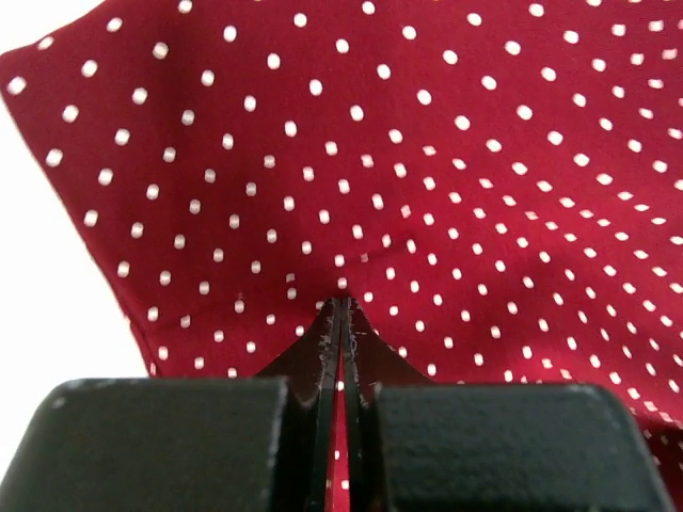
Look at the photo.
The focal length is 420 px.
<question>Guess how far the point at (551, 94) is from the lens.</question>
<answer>About 13.8 cm from the camera.</answer>
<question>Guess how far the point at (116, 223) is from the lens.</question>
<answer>About 13.4 cm from the camera.</answer>
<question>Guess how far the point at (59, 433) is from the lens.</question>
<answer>About 3.3 cm from the camera.</answer>
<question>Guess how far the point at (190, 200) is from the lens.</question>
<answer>About 13.6 cm from the camera.</answer>
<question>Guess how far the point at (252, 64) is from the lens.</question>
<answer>About 12.3 cm from the camera.</answer>
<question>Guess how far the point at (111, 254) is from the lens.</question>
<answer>About 13.8 cm from the camera.</answer>
